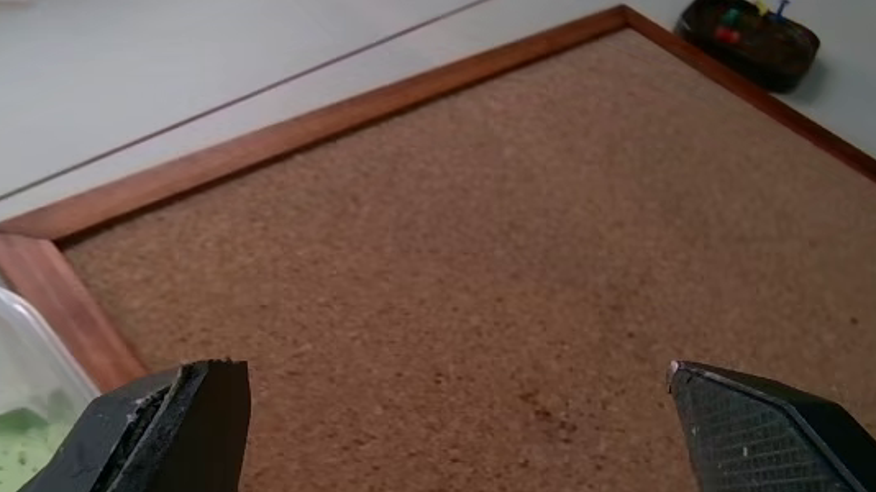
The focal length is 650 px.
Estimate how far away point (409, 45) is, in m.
0.35
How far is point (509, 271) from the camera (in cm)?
26.0
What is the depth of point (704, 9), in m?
0.42
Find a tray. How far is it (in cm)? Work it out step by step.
Pixel: (750, 36)
Edges: (685, 7), (809, 69)
Size in pixels = √((809 - 685)² + (69 - 7)²) = 139 px
Physical size ≈ 8.6 cm
Depth = focal length × physical size / size in pixels = 650 × 8.6 / 139 = 40.2 cm
